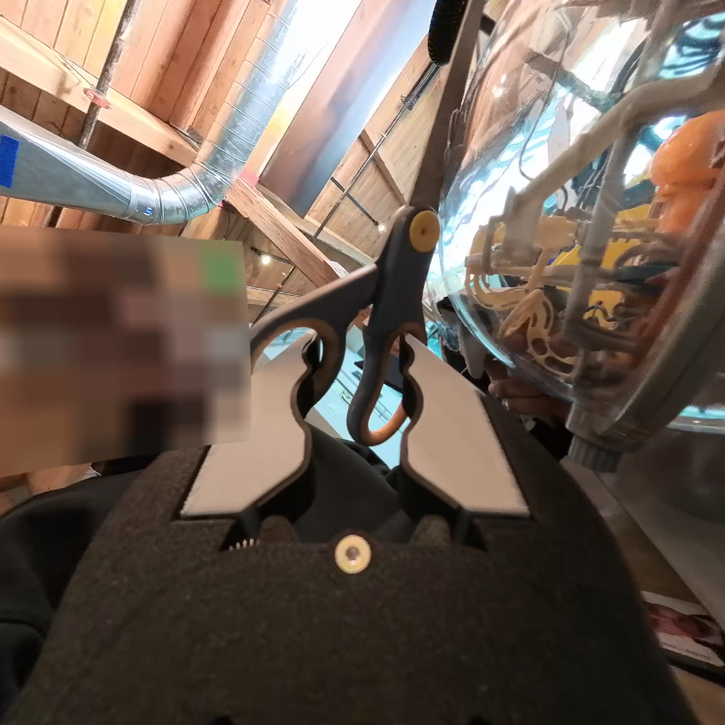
Q1. The spot at (x=657, y=192) and the scissor blade at pixel (x=443, y=137): which of them is farther from the lens? Return JSON.
A1. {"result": "scissor blade at pixel (x=443, y=137)"}

Q2. The spot at (x=470, y=55) and the spot at (x=491, y=452): which of them is farther from the lens? Return JSON.
A2. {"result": "spot at (x=470, y=55)"}

Q3. The spot at (x=180, y=132) and the spot at (x=434, y=473): which of them is farther from the lens? Return JSON.
A3. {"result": "spot at (x=180, y=132)"}

Q4. The spot at (x=474, y=346) and the spot at (x=423, y=100): which of them is farther from the lens? Return JSON.
A4. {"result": "spot at (x=423, y=100)"}

Q5. Measure the spot at (x=423, y=100) to the scissor blade at pixel (x=443, y=137), straight line. [centimeters] Return JSON.
A5. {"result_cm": 513.4}

Q6. How far does the spot at (x=491, y=452) sit from the spot at (x=434, y=473) (centimeters)? Return JSON.
A6. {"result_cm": 1.6}

